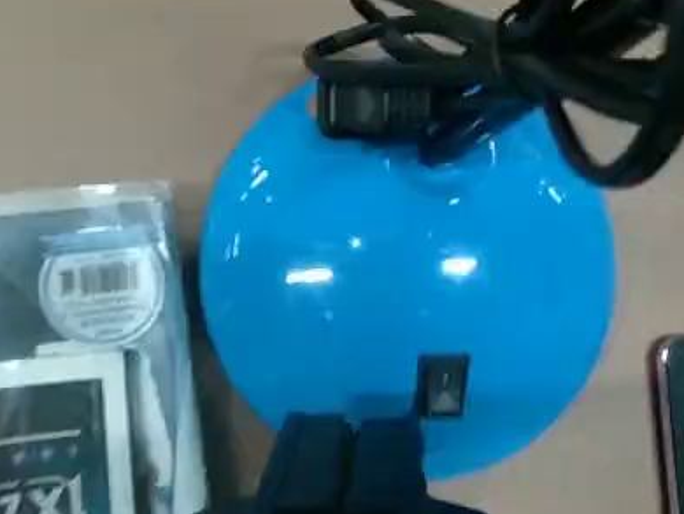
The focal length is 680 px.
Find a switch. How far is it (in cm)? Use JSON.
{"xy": [442, 385], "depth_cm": 19.3}
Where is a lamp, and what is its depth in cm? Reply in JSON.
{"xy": [407, 279], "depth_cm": 21.9}
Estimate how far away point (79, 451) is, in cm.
19.1
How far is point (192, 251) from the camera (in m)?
0.214
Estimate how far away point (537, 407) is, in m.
0.226
